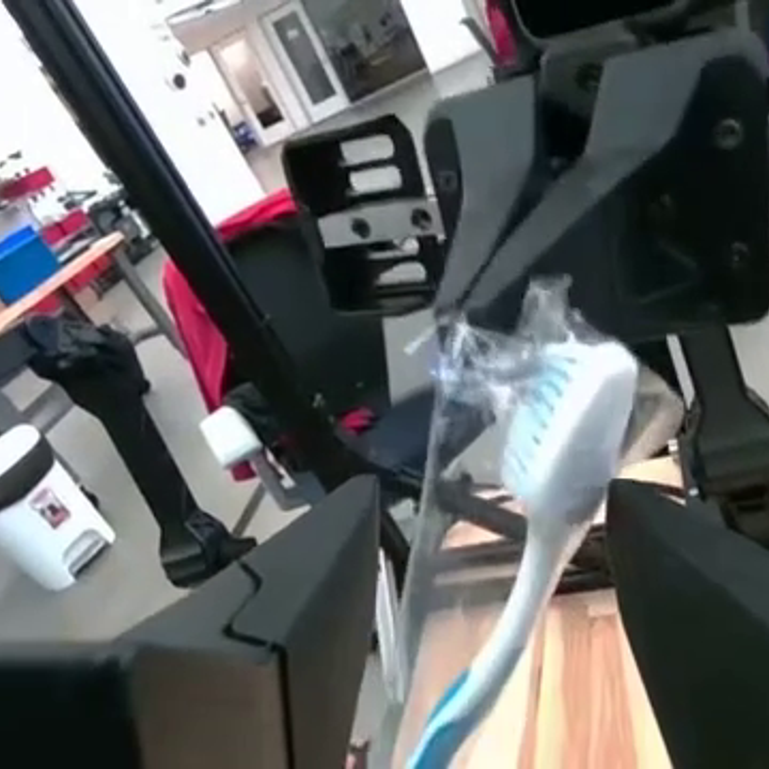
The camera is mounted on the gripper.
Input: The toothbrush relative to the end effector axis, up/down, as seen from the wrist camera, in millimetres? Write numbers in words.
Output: Nineteen millimetres up
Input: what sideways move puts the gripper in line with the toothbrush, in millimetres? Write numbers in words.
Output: Nine millimetres right
